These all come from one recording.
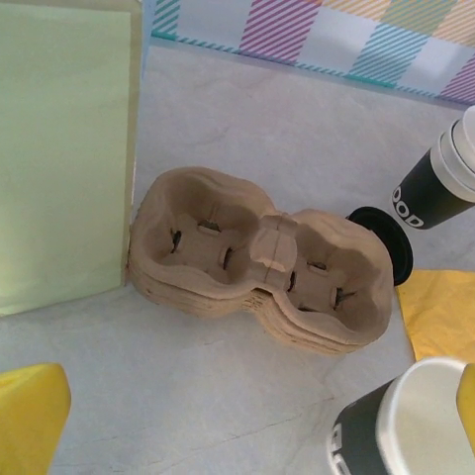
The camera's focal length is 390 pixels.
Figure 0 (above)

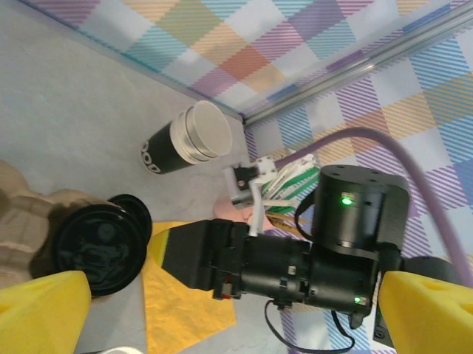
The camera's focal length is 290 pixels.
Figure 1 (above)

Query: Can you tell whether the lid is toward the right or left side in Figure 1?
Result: left
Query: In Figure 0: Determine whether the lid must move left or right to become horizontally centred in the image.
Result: left
